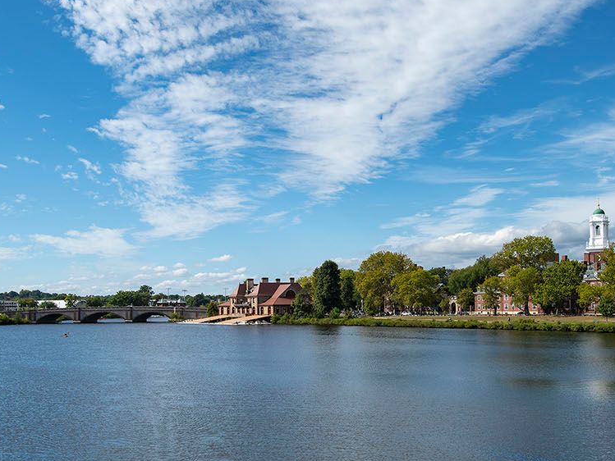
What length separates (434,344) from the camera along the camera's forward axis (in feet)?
226

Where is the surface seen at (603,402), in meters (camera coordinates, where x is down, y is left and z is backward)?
(8.30, -14.26, -29.27)

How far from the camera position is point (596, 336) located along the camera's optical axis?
76.3 m

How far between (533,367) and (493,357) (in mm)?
8431

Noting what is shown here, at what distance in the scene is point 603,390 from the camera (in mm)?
33055

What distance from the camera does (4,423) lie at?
26355 millimetres

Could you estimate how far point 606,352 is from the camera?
55.4 m

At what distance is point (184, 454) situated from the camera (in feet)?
67.3

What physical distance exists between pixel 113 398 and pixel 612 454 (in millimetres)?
24281

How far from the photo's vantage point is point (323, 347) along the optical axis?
67875 mm

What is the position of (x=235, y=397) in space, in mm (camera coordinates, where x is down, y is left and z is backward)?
(8845, 3769, -32647)

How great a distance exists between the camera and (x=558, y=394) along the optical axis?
3166 centimetres

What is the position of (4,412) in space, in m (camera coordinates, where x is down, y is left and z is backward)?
(8.52, 14.04, -29.16)

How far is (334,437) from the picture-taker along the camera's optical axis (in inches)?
894
